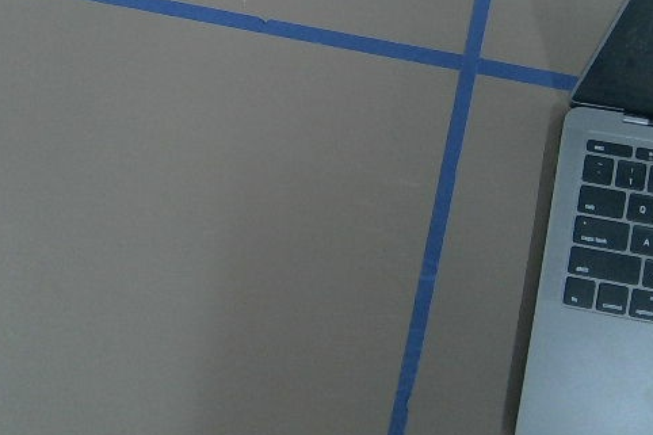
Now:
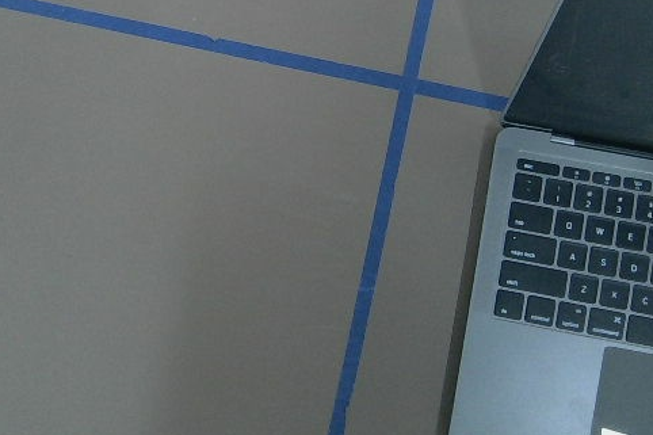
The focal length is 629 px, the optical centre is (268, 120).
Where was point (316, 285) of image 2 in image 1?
[375, 273]
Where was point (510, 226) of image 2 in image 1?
[579, 211]
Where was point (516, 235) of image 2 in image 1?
[587, 220]
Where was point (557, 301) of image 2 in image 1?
[630, 289]
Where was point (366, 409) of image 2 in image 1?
[429, 401]
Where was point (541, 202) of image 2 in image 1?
[613, 185]
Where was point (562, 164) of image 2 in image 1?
[636, 145]
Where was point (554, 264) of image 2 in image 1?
[628, 250]
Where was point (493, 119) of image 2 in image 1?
[561, 99]
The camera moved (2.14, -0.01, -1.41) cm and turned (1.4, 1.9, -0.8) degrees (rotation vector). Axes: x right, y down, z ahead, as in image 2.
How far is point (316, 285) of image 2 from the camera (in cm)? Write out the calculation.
Match in image 1: (375, 273)
Lens distortion: small
Without the rotation = (375, 273) rotated by (-1.4, -1.9, 0.8) degrees = (352, 290)
Shift in x = 352 - 316 = 36 px
Pixels from centre = 352 - 268 = 84 px
Depth = (focal length * move right - pixels from centre * move ahead) / shift = (629 * 2.14 - 84 * (-1.41)) / 36 = (1346.06 - (-118.44)) / 36 = 1464.5 / 36 = 40.7 cm
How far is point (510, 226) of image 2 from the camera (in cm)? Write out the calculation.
Match in image 1: (579, 211)
Lens distortion: small
Without the rotation = (579, 211) rotated by (-1.4, -1.9, 0.8) degrees = (553, 229)
Shift in x = 553 - 510 = 43 px
Pixels from centre = 553 - 268 = 285 px
Depth = (focal length * move right - pixels from centre * move ahead) / shift = (629 * 2.14 - 285 * (-1.41)) / 43 = (1346.06 - (-401.85)) / 43 = 1747.91 / 43 = 40.6 cm
